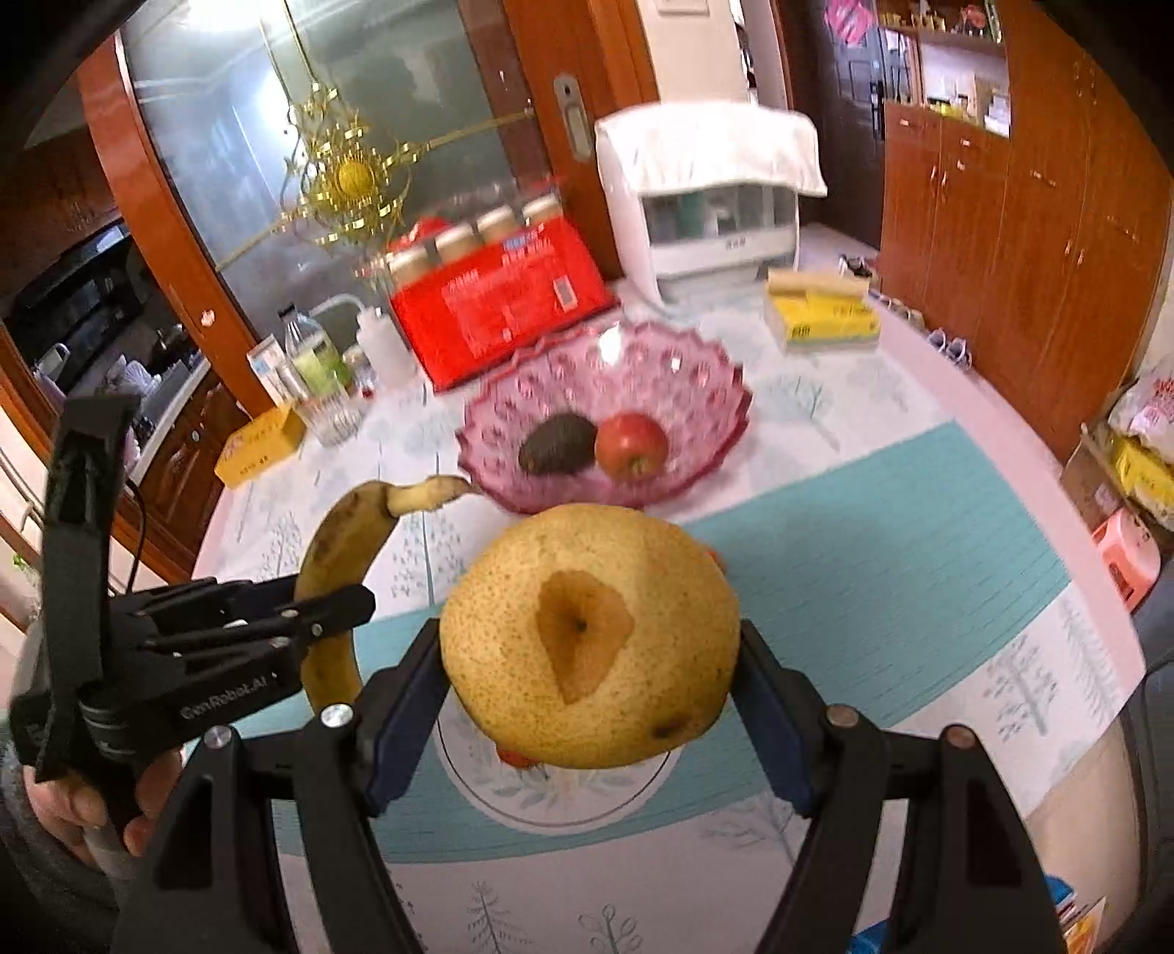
where is the red apple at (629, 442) relative to the camera? answer as x, y, z in m, using x right, y down, z forward.

(0.035, -0.053, 0.374)

Express the location of the big yellow pear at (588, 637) relative to the camera as a 3D vector in m, with the axes being x right, y down, z forward.

(0.000, 0.027, 0.090)

How many m is the avocado from the camera along each axis? The axes are x right, y down, z forward; give signed x, y, z.

(-0.025, -0.054, 0.402)

